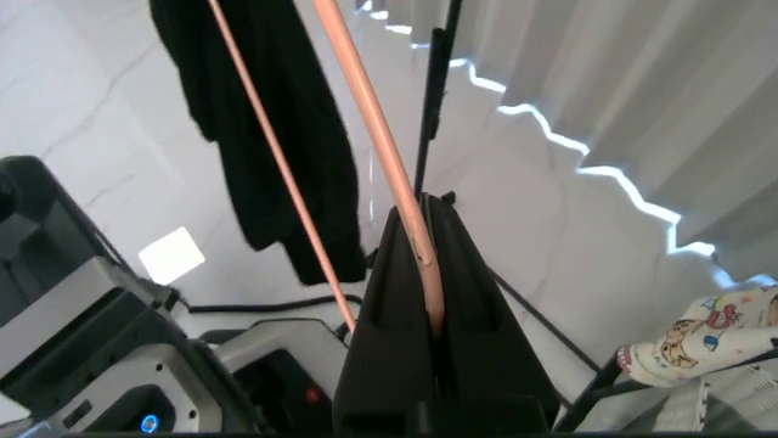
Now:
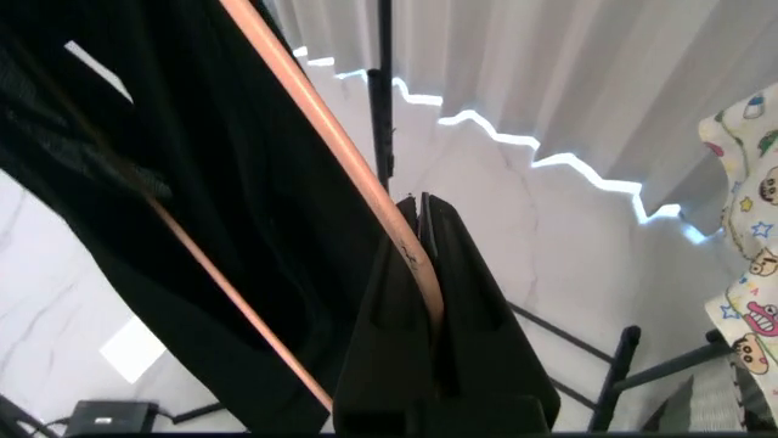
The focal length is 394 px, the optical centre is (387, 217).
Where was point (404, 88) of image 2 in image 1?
[472, 69]
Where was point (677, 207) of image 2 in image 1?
[712, 248]
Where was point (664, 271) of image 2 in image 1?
[678, 304]
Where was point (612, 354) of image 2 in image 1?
[601, 365]
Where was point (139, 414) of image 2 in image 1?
[163, 294]
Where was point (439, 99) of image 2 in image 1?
[503, 87]
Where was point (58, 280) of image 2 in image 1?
[123, 168]
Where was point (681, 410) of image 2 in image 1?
[647, 422]
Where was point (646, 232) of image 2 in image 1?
[672, 263]
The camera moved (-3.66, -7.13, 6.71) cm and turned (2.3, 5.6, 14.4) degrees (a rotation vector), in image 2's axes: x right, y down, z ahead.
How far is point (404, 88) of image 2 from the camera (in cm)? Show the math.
Match in image 1: (472, 69)
Lens distortion: small
With the camera's turn undone = (472, 69) rotated by (-2.3, -5.6, -14.4) degrees = (396, 77)
Disparity in y = 77 - 88 = -11 px
Pixels from centre = 77 - 217 = -140 px
Depth = (focal length · move down - pixels from centre · move ahead) / disparity = (394 · (-7.13) - (-140) · 6.71) / (-11) = (-2809.22 - (-939.4)) / (-11) = -1869.82 / (-11) = 170.0 cm
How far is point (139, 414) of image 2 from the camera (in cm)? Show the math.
Match in image 1: (163, 294)
Lens distortion: small
With the camera's turn undone = (163, 294) rotated by (-2.3, -5.6, -14.4) degrees = (137, 378)
Disparity in y = 378 - 414 = -36 px
Pixels from centre = 378 - 217 = 161 px
Depth = (focal length · move down - pixels from centre · move ahead) / disparity = (394 · (-7.13) - 161 · 6.71) / (-36) = (-2809.22 - 1080.31) / (-36) = -3889.53 / (-36) = 108.0 cm
